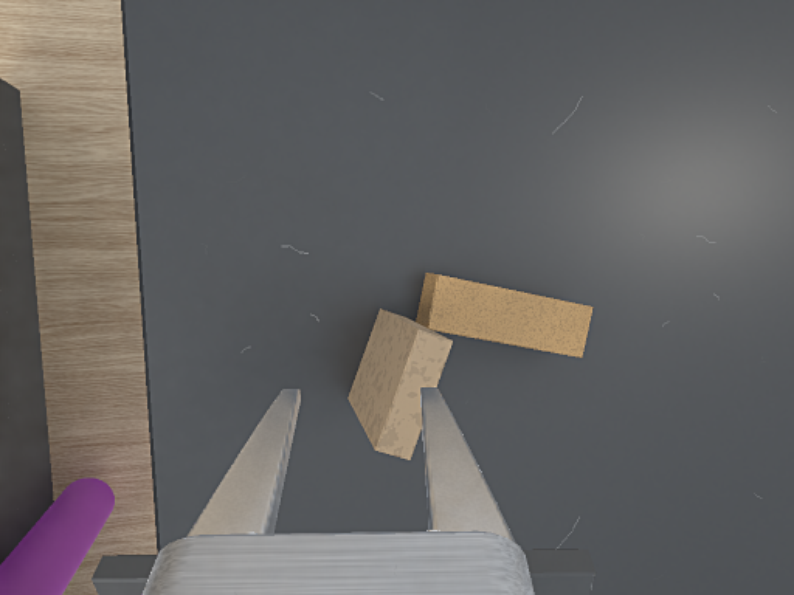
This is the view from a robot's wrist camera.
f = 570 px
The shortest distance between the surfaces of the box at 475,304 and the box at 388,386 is 0.5 centimetres.
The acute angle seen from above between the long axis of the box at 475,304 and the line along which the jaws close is 12 deg.
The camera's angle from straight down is 14 deg.
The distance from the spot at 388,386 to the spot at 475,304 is 7.3 centimetres.
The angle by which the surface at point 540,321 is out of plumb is 90 deg.
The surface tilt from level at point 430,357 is 0 deg.
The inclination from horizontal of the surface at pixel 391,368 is 90 deg.
